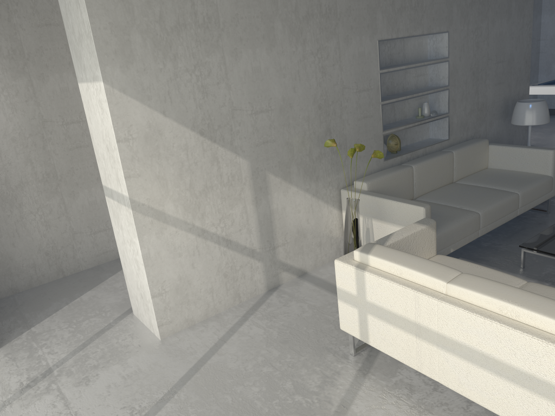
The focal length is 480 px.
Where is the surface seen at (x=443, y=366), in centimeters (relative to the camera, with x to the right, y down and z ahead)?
(75, 72, 217)

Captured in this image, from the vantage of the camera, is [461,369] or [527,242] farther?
[527,242]

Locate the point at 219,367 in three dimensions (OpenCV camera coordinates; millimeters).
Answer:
(-337, 924, 2782)

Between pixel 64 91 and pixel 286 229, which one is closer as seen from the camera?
pixel 286 229

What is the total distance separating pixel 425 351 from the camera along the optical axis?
7.34 feet

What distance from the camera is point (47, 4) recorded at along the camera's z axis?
3825 mm

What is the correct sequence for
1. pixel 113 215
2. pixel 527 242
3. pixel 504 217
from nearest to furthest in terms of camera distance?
1. pixel 113 215
2. pixel 527 242
3. pixel 504 217

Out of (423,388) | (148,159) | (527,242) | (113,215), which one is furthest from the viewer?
(527,242)

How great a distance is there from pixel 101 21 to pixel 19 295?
2582 mm

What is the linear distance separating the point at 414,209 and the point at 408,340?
1.18 metres

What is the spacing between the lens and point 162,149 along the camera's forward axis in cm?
290

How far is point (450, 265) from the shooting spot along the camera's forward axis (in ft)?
9.27

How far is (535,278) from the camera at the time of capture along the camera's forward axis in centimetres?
332

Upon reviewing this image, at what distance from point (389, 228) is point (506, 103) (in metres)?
2.61

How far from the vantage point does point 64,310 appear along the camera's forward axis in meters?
3.69

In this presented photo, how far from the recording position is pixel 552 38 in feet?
27.3

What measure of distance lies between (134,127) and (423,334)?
1908 millimetres

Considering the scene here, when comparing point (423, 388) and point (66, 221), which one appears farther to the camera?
point (66, 221)

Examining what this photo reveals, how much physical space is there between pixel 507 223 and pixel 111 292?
136 inches

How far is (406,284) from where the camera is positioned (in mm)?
2252

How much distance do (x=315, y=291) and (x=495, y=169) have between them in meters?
2.30

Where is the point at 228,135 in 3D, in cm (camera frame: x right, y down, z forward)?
(-32, -47, 315)

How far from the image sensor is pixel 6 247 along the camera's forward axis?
156 inches
